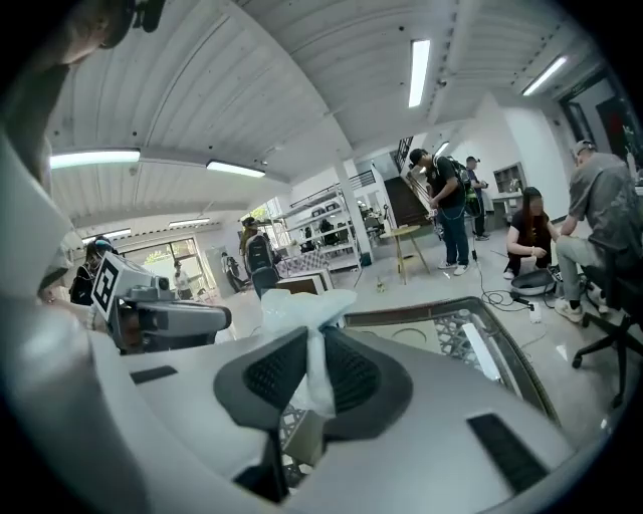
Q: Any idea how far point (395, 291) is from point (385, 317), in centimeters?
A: In the real scene, point (395, 291) and point (385, 317) are separated by 160.3 cm, point to point.
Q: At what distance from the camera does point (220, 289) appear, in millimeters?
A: Point (220, 289) lies at roughly 4635 mm from the camera.
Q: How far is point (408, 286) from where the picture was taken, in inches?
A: From the lens, point (408, 286) is about 71.4 in away.
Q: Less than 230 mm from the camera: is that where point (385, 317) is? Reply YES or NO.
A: NO
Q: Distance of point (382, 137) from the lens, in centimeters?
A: Point (382, 137) is at a depth of 284.9 cm.
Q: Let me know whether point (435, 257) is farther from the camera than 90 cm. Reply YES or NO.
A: YES
